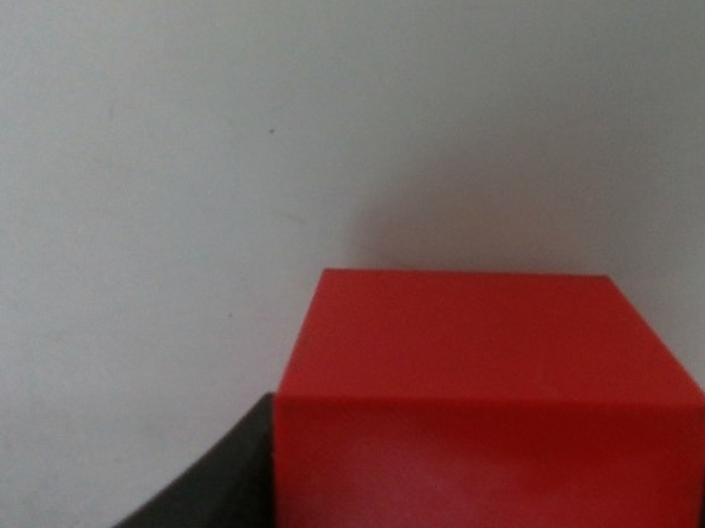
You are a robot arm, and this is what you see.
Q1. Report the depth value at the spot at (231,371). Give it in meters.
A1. 0.155

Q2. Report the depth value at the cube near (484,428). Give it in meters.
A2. 0.097

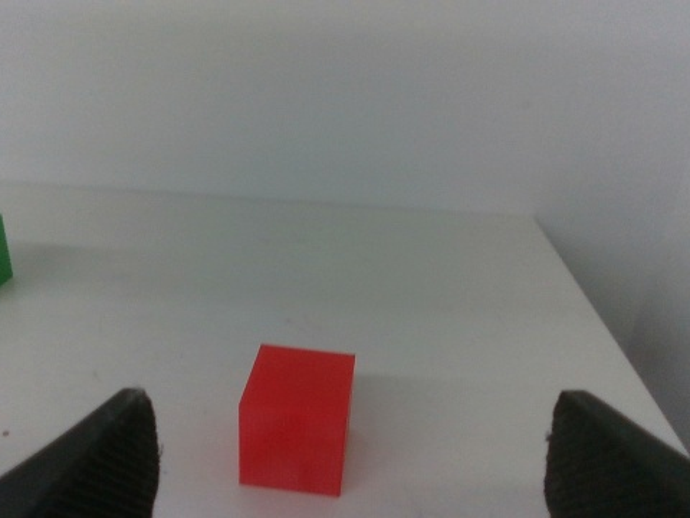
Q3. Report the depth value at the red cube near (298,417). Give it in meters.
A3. 0.299

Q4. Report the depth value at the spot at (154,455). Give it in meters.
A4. 0.112

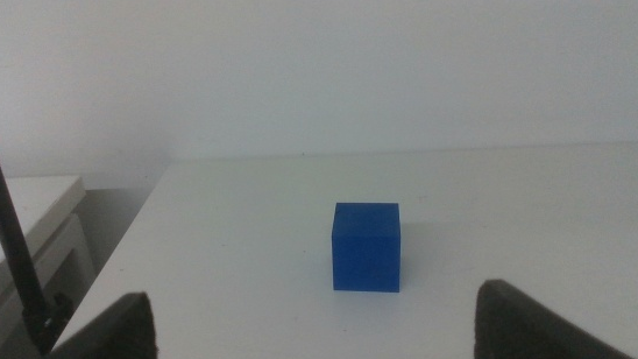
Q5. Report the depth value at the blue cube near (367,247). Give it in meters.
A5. 0.390

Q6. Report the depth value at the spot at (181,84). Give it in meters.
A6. 0.620

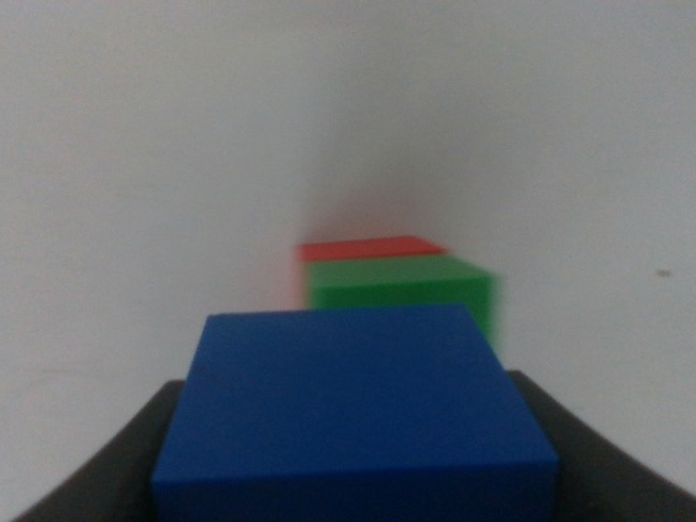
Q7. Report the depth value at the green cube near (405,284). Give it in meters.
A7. 0.191

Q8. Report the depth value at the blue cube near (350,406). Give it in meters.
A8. 0.107

